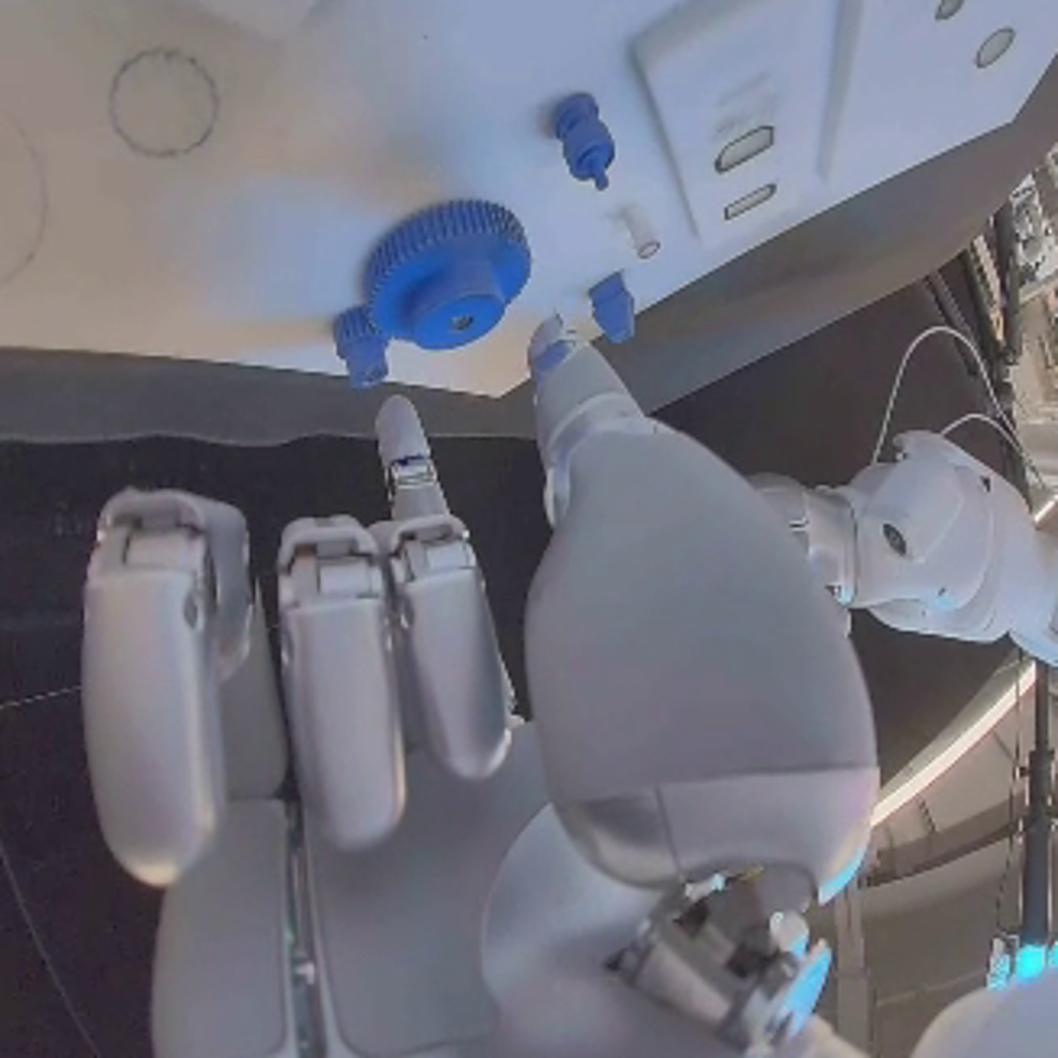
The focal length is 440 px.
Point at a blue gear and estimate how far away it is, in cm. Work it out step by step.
Pixel: (438, 279)
Endpoints: (448, 205), (448, 347)
Size in the image = 347 − 205 = 142 px
Real size ≈ 4.6 cm
Distance = focal length × real size / size in the image = 440 × 4.6 / 142 = 14.3 cm
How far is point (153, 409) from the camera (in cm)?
15.2
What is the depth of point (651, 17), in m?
0.08
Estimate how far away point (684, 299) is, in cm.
27.1
